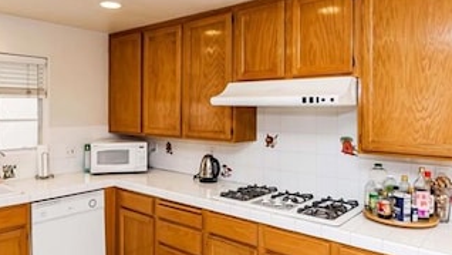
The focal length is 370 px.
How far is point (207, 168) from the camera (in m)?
3.109
